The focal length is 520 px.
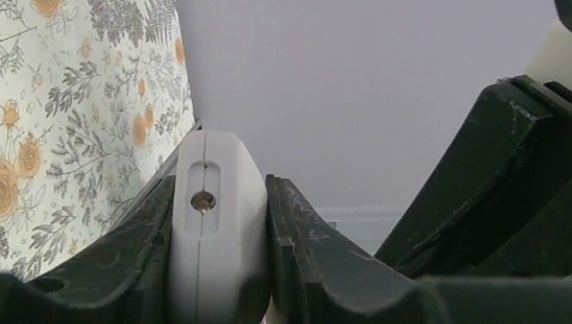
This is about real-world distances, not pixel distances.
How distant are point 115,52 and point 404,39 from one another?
43.7 cm

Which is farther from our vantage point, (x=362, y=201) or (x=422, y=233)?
(x=362, y=201)

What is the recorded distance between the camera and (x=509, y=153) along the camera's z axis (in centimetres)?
16.9

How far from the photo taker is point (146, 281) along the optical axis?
0.078 meters

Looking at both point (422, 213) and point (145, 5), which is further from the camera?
point (145, 5)

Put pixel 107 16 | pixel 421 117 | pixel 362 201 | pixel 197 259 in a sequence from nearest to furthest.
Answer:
pixel 197 259 → pixel 107 16 → pixel 421 117 → pixel 362 201

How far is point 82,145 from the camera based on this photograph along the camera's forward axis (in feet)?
1.483

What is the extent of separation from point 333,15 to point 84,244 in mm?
500

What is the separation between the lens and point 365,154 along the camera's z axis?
2.785 ft

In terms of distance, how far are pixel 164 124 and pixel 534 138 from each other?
57.0 cm

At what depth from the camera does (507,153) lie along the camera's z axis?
6.67 inches

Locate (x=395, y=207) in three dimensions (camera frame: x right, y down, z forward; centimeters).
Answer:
(17.7, 7.3, 87.8)

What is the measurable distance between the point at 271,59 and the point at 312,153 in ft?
0.552

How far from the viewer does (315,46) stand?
78.9cm

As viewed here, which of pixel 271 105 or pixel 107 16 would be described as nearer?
pixel 107 16

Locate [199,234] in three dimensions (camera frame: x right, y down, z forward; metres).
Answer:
(-0.017, 0.014, 0.100)

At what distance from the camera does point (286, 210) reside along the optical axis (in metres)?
0.116

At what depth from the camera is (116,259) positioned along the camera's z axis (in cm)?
8.5

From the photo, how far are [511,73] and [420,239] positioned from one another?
0.684m

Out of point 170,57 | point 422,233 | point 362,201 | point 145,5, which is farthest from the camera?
point 362,201

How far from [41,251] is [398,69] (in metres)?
0.582

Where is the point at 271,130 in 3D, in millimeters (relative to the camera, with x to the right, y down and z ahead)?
(-25, -53, 846)

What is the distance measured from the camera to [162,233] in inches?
3.94
